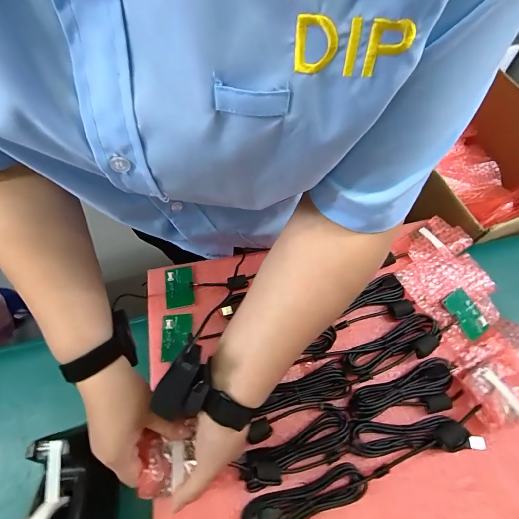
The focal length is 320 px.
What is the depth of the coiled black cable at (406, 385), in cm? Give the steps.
Edges: (353, 393), (452, 383)
Actual span ≈ 13.0 cm
Apparent span = √((452 − 353)² + (393 − 383)²) = 100 px
Distance = focal length × actual span / apparent span = 320 × 13.0 / 100 = 41.6 cm
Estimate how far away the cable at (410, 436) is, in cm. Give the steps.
Edges: (350, 446), (484, 439)
Actual span ≈ 16.5 cm
Apparent span = √((484 − 350)² + (446 − 439)²) = 134 px
Distance = focal length × actual span / apparent span = 320 × 16.5 / 134 = 39.4 cm
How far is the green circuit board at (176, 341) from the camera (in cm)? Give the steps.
Edges: (173, 314), (171, 362)
Actual span ≈ 7.1 cm
Apparent span = √((173 − 171)² + (362 − 314)²) = 48 px
Distance = focal length × actual span / apparent span = 320 × 7.1 / 48 = 47.3 cm
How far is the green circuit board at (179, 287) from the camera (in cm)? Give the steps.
Edges: (179, 266), (179, 307)
Actual span ≈ 6.5 cm
Apparent span = 307 − 266 = 41 px
Distance = focal length × actual span / apparent span = 320 × 6.5 / 41 = 50.7 cm
